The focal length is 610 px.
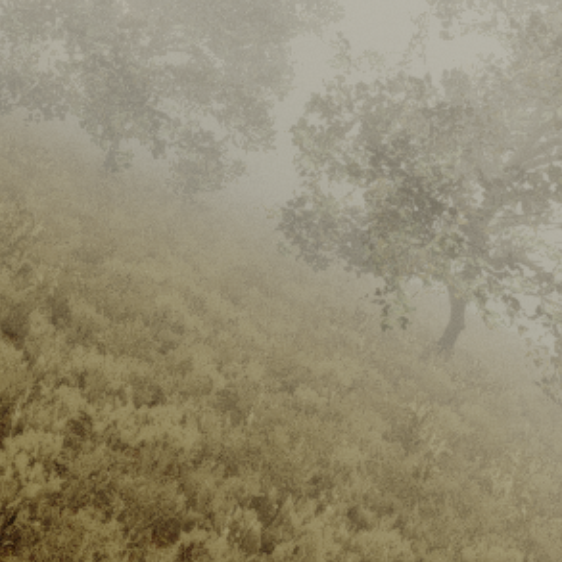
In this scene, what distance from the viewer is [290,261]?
20167 millimetres

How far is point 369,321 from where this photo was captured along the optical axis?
1521 centimetres

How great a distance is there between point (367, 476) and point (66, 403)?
3162 mm

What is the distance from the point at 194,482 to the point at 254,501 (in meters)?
0.88

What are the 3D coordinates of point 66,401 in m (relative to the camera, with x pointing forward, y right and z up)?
(5.55, -1.92, -1.03)

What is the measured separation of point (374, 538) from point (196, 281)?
7.07m

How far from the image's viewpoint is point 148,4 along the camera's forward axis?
22.0 metres

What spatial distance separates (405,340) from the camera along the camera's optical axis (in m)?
14.8

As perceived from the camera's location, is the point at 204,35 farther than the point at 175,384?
Yes

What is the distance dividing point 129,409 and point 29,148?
1556cm

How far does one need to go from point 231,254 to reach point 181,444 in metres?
10.3

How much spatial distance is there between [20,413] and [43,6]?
1933cm

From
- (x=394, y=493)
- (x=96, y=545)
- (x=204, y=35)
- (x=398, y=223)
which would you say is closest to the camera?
(x=96, y=545)

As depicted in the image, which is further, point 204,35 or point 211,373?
point 204,35

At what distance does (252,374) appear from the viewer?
8.01 m

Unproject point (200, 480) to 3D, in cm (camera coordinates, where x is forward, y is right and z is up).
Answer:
(526, -68, -157)

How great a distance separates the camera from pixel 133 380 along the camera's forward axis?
6787 mm

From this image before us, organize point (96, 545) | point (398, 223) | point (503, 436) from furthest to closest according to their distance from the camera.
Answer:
1. point (398, 223)
2. point (503, 436)
3. point (96, 545)

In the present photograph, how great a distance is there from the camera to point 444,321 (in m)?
23.3

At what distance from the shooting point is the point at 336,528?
19.2 ft

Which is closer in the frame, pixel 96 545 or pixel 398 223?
pixel 96 545

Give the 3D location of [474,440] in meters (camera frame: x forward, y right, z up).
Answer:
(9.81, 2.84, -2.28)

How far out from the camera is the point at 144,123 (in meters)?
18.5
